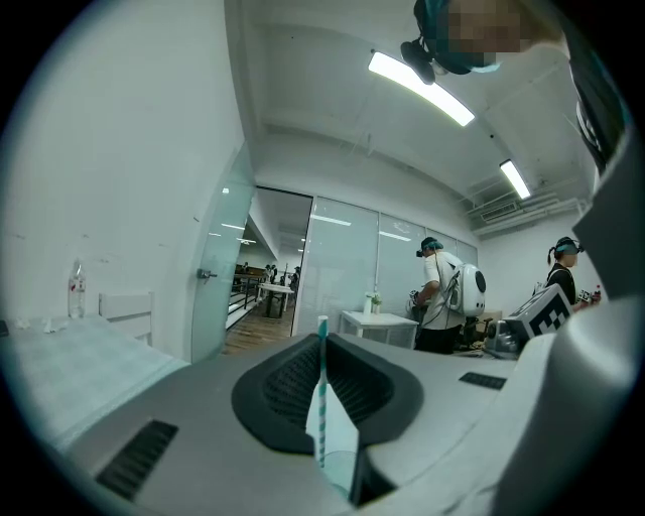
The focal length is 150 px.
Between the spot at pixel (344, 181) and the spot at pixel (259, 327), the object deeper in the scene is the spot at pixel (259, 327).
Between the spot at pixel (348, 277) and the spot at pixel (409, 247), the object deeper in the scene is the spot at pixel (409, 247).
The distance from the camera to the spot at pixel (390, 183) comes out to 8.1 ft.
